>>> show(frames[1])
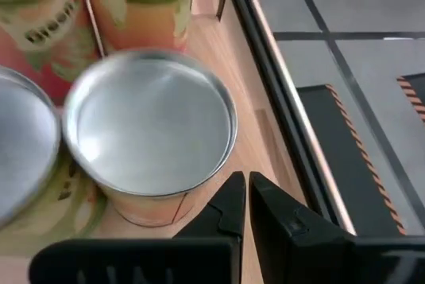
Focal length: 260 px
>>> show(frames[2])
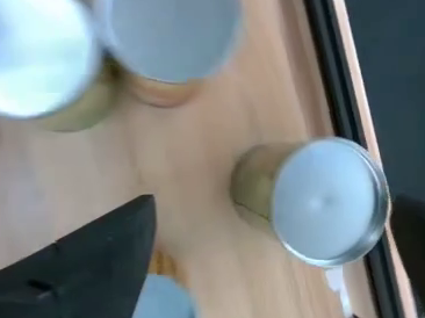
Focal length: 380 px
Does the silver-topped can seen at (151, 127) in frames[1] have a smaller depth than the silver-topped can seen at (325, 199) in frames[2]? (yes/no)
yes
